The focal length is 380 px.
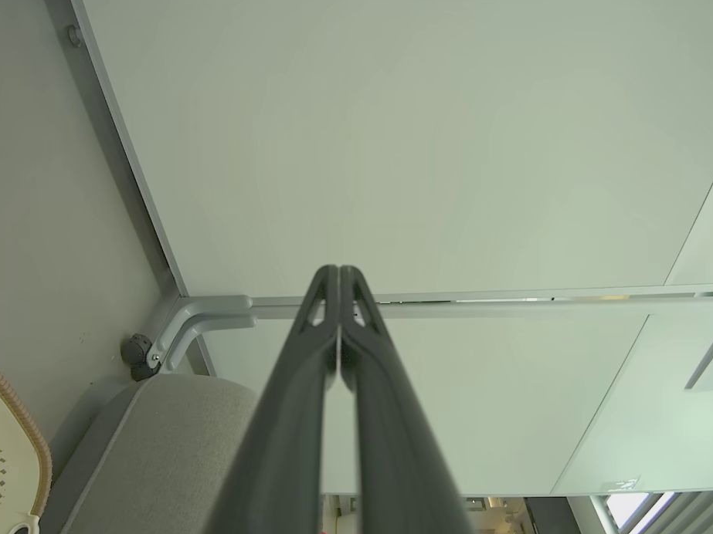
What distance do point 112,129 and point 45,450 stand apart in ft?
2.05

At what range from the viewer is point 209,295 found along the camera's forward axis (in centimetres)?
92.6

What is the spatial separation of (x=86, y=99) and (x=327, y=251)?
1.852 ft

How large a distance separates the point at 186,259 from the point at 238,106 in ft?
1.26

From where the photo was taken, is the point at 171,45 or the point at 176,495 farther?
the point at 171,45

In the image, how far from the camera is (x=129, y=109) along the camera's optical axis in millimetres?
654

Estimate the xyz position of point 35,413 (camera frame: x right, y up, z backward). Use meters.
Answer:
(-0.505, -0.232, -0.549)

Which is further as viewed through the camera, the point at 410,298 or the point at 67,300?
the point at 410,298

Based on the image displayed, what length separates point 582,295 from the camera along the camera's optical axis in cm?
93.0

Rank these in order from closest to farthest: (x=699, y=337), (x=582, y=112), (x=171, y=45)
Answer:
(x=171, y=45), (x=582, y=112), (x=699, y=337)

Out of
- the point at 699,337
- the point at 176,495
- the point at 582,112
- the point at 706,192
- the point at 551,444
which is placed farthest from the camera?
the point at 551,444

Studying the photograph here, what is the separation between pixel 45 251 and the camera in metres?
0.58

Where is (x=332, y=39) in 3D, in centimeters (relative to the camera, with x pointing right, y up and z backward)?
(-3.8, 36.8, -59.9)

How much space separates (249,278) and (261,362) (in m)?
0.30

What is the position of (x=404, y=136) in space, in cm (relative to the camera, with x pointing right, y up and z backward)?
(8.7, 23.8, -69.6)

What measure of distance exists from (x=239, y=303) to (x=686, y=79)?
97.2 centimetres

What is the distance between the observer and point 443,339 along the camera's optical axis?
3.322ft

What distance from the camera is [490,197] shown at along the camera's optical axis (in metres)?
0.77

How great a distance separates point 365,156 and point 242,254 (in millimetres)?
356

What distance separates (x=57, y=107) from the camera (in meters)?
0.60

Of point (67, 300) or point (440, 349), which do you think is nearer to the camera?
point (67, 300)

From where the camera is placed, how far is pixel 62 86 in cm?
60.9

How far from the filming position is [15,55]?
51.2 centimetres
